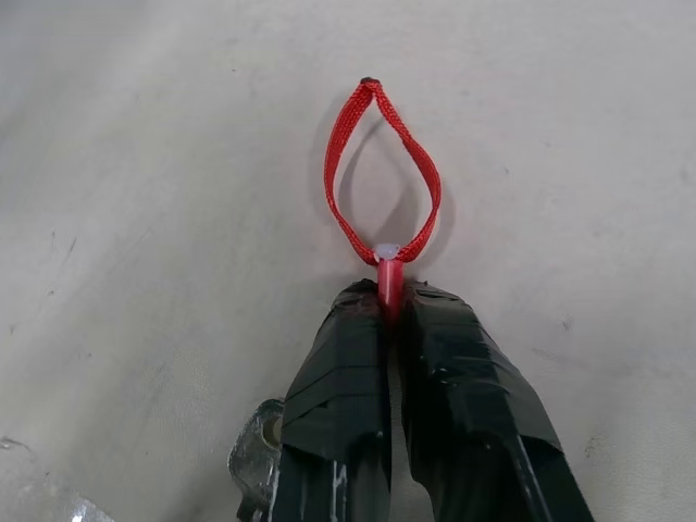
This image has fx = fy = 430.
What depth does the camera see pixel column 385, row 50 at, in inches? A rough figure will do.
About 5 in.
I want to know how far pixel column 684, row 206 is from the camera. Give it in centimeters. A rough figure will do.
About 11 cm.
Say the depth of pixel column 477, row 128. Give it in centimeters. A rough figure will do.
About 12 cm.
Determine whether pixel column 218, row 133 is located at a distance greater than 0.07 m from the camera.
Yep.
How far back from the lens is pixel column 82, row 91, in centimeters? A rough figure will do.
About 13 cm.
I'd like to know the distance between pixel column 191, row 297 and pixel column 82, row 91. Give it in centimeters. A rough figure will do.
About 8 cm.
